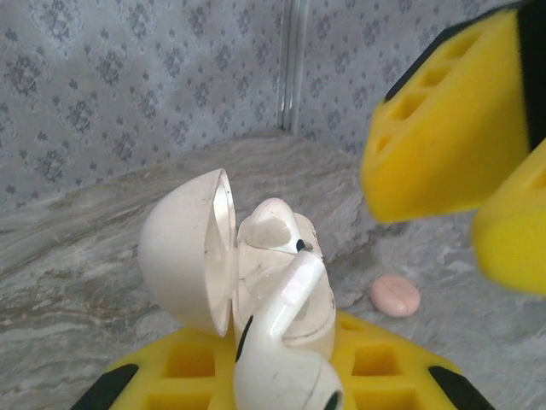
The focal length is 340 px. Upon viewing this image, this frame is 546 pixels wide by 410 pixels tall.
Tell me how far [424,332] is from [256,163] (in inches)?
16.25

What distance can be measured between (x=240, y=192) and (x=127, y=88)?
0.832 feet

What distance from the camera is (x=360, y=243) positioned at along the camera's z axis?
439 millimetres

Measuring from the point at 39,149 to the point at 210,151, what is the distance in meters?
0.28

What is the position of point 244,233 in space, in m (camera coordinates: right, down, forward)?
(-0.008, 0.007, 0.081)

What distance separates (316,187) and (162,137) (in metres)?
0.30

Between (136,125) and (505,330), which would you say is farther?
(136,125)

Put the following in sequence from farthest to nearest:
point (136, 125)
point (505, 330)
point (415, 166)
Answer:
1. point (136, 125)
2. point (505, 330)
3. point (415, 166)

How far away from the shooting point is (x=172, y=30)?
1.864 feet

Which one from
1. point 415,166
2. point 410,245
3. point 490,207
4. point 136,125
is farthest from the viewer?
point 136,125

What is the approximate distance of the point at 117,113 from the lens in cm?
54.7

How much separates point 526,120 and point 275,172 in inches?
20.26

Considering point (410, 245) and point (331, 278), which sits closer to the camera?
point (331, 278)

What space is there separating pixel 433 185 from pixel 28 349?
13.41 inches

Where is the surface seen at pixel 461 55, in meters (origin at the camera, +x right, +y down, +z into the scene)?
(0.053, -0.043, 0.096)

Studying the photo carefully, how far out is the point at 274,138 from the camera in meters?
0.76

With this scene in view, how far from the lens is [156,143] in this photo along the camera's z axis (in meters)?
0.62

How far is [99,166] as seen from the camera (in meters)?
0.55

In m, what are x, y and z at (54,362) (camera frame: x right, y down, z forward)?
(-0.183, 0.129, 0.272)

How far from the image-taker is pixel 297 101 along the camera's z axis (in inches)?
33.31

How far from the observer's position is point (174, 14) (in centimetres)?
56.1

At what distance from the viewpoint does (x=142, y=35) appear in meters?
0.53
